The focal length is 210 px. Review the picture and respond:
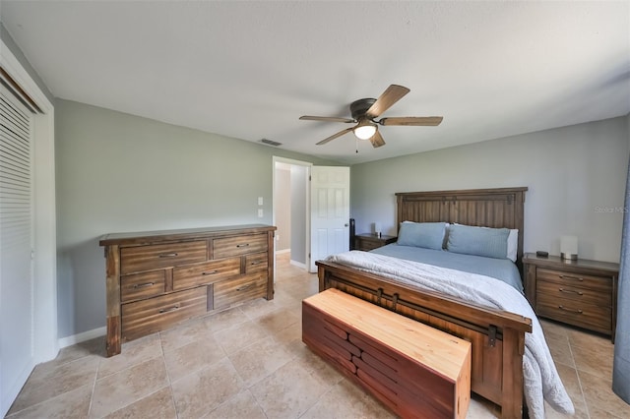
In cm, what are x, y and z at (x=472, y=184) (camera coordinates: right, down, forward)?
(240, -38, 326)

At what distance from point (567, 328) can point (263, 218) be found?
3.88m

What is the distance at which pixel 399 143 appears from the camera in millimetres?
3270

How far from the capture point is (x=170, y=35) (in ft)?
4.01

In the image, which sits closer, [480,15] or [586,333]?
[480,15]

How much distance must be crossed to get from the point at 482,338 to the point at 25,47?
11.1ft

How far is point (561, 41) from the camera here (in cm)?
124

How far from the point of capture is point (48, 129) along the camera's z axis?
1770 millimetres

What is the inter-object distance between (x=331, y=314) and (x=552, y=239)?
302cm

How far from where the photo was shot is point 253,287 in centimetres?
279

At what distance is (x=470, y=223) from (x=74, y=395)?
14.8 feet

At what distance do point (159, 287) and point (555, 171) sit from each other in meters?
4.69

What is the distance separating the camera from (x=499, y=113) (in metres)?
2.23

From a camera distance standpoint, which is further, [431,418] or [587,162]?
[587,162]

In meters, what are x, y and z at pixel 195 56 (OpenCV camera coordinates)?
(-0.78, -1.00, 1.40)

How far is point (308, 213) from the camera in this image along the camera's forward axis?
13.5 feet

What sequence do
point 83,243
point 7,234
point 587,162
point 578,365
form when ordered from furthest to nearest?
point 587,162 > point 83,243 > point 578,365 > point 7,234

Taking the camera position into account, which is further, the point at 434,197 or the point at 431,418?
the point at 434,197

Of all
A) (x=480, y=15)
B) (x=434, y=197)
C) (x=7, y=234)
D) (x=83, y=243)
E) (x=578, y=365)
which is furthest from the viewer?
(x=434, y=197)

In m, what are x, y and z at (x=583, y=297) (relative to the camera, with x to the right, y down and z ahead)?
(2.72, 0.89, 2.18)

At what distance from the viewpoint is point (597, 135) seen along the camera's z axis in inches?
94.7

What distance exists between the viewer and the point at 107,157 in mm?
2178

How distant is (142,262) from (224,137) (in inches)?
72.3
